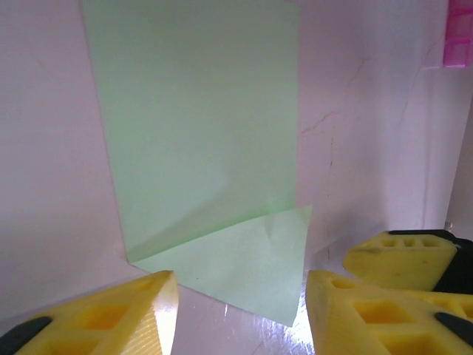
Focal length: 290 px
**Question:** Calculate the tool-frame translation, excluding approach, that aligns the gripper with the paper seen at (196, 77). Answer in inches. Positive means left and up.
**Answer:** 0.7, 2.3

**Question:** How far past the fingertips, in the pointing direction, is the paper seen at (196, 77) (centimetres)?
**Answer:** 5.1

